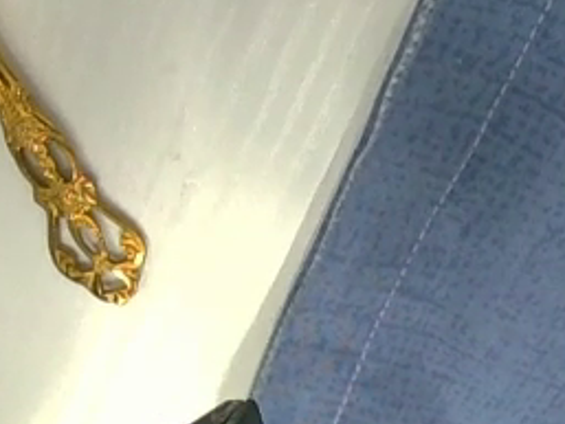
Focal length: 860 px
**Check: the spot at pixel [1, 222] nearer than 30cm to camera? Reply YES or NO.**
YES

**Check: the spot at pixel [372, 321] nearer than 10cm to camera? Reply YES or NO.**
NO

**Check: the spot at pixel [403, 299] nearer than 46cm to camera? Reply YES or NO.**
YES

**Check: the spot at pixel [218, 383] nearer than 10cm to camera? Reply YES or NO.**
NO

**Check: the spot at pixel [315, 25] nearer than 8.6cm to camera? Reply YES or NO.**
NO

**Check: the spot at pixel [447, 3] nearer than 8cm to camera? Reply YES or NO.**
NO

